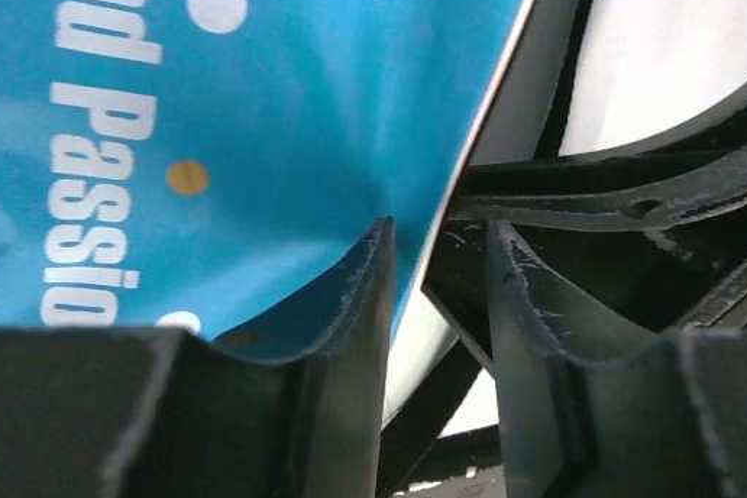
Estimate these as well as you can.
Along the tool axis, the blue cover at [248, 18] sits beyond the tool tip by 1.9 centimeters.
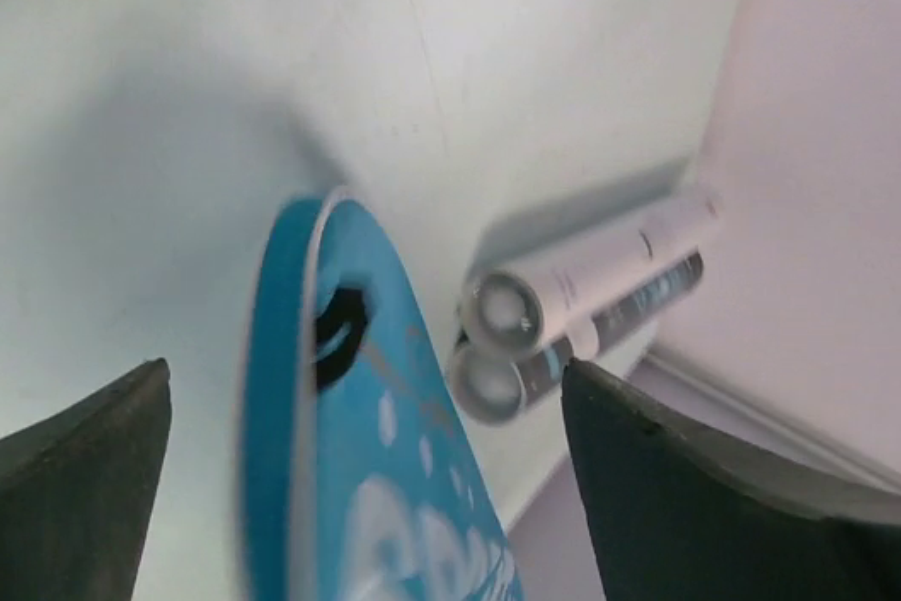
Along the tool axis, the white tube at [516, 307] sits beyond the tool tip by 19.7 centimeters.
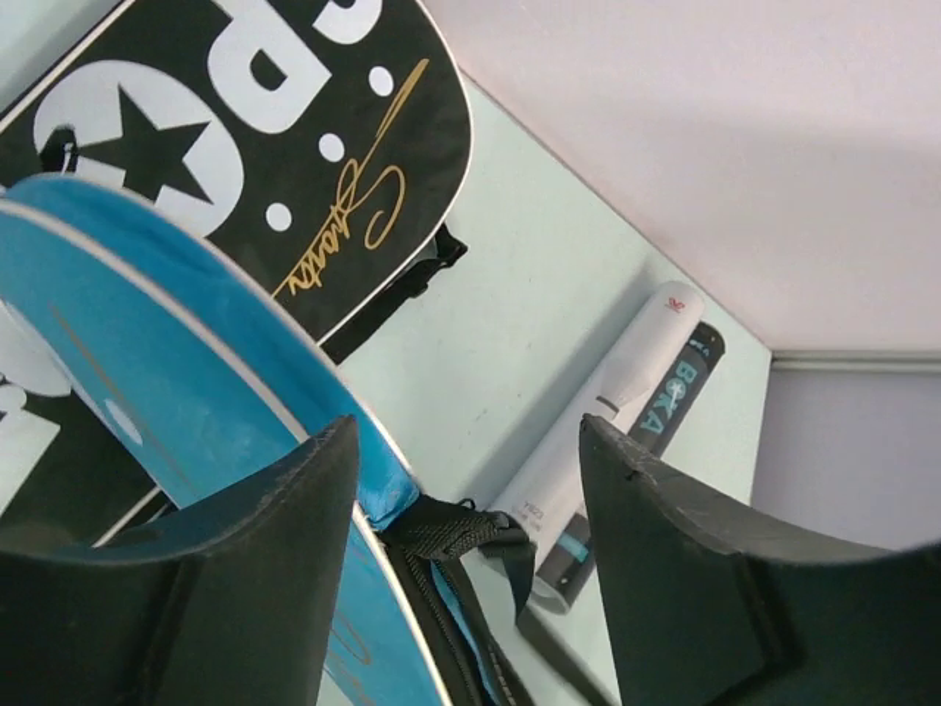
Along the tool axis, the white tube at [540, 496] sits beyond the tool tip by 14.7 centimeters.
